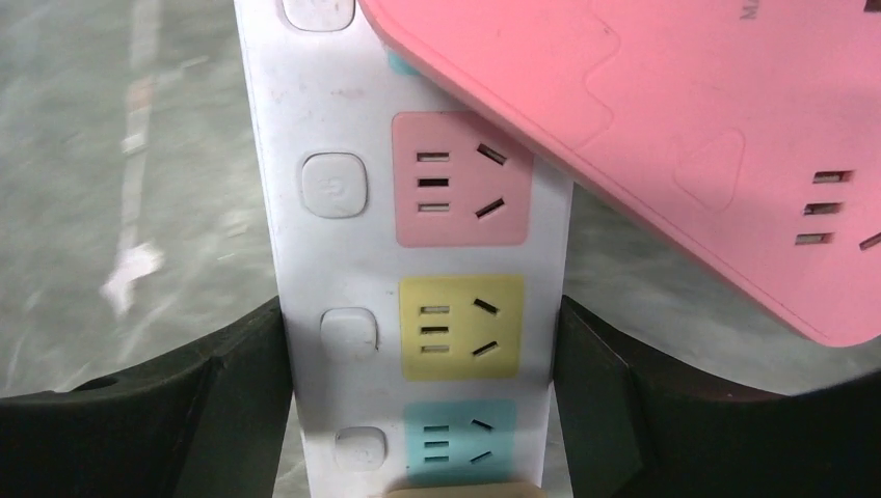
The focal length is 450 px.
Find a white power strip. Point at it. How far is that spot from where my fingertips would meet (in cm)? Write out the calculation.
Where the fingertips would meet: pixel (431, 303), depth ≈ 14.9 cm
White power strip: pixel (417, 208), depth ≈ 10.9 cm
Ahead = object depth - fingertip depth = 10.9 - 14.9 = -4.0 cm
Right of the fingertips ≈ -0.2 cm
Down from the fingertips ≈ -2.8 cm
Total distance = √(ahead² + right² + down²) = √((-4.0)² + (-0.2)² + (-2.8)²) = 4.9 cm
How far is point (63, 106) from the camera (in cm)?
13.8
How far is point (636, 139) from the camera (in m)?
0.081
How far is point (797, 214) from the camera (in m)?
0.087
